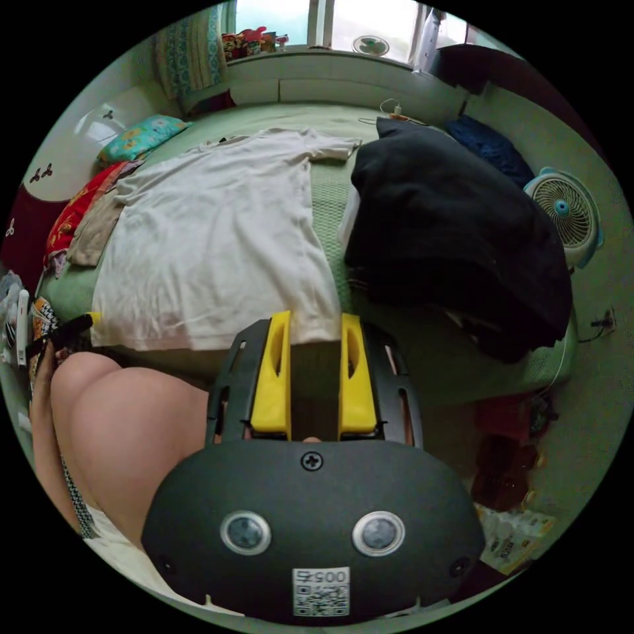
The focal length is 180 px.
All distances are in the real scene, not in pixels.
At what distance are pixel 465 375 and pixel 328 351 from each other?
205mm

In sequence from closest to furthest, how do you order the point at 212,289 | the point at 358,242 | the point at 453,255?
the point at 453,255
the point at 358,242
the point at 212,289

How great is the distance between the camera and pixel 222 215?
0.256 m

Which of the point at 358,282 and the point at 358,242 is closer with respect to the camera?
the point at 358,242

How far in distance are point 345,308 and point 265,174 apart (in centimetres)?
32.1

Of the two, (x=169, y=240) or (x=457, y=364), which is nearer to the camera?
(x=457, y=364)

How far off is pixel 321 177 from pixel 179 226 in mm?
275

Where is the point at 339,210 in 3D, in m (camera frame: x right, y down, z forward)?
(0.030, -0.170, 0.254)

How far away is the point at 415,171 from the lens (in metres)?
0.122

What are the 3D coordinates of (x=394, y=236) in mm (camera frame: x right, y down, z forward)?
(57, -65, 127)

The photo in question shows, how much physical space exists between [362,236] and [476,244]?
0.090 meters

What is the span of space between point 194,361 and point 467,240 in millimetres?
331

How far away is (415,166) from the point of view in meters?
0.122

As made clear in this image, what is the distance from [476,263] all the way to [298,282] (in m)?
0.174

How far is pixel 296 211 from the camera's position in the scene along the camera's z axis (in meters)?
0.248

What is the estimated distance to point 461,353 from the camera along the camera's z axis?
0.201 metres

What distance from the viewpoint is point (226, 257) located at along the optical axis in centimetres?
22.7

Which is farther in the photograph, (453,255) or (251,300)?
(251,300)

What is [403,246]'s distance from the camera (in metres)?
0.123

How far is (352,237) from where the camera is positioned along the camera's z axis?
14.6 cm

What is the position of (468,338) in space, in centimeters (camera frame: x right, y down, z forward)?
(19.8, 2.3, 19.8)

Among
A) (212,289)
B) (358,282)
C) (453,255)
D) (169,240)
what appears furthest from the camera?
(169,240)

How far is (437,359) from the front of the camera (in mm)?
203
